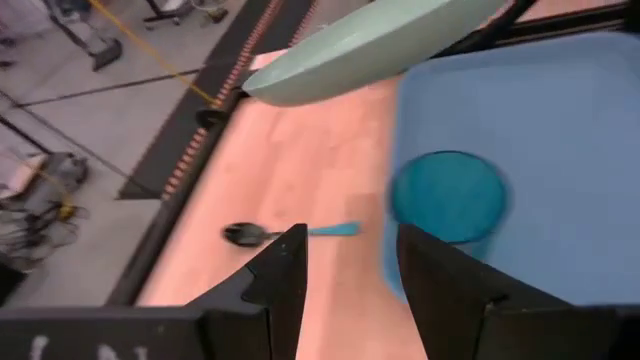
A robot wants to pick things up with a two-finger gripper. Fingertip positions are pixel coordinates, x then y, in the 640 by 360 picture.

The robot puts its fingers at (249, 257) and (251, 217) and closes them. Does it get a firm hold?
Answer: Yes

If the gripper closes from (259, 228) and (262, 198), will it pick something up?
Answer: No

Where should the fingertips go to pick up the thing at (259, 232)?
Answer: [[236, 261], [250, 215]]

